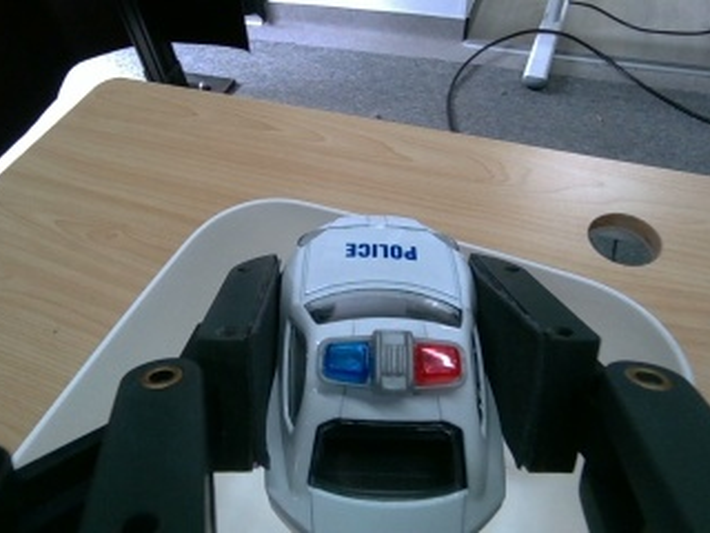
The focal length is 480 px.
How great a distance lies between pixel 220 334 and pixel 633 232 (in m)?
0.384

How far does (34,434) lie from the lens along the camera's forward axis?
0.477ft

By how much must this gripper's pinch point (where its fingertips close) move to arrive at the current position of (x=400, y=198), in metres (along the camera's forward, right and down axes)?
(0.288, 0.034, -0.062)

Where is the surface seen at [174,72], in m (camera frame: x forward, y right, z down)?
(1.487, -0.570, -0.612)

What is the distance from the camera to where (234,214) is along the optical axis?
0.655ft

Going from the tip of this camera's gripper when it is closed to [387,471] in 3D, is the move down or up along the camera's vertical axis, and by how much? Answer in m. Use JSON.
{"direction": "down", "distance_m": 0.026}

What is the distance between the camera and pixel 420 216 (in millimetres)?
389

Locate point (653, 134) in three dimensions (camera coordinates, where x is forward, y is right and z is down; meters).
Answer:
(1.346, 0.812, -0.360)

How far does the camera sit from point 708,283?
0.337 meters

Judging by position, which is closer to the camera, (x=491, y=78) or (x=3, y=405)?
(x=3, y=405)

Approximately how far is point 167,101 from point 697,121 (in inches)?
57.08

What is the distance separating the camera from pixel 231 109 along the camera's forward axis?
49.0 cm

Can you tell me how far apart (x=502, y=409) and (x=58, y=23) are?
1.577 meters

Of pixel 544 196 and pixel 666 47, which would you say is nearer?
pixel 544 196

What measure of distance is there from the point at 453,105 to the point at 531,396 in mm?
1519

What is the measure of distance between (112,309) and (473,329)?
1.090 ft

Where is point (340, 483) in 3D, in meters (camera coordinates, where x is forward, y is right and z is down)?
(0.075, -0.002, 0.034)

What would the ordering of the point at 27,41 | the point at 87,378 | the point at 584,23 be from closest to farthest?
the point at 87,378 < the point at 27,41 < the point at 584,23

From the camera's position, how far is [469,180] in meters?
0.409

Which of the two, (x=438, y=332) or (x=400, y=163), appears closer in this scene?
(x=438, y=332)

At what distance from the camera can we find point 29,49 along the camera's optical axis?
3.839 ft

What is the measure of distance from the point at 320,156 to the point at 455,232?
0.145m

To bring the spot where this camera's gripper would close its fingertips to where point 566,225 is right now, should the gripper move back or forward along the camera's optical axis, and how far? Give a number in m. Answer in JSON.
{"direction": "forward", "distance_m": 0.261}

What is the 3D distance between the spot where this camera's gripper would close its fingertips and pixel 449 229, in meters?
0.278

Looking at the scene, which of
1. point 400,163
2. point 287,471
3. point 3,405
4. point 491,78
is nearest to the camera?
point 287,471

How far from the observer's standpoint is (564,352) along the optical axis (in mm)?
72

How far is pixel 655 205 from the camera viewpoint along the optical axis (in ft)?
1.246
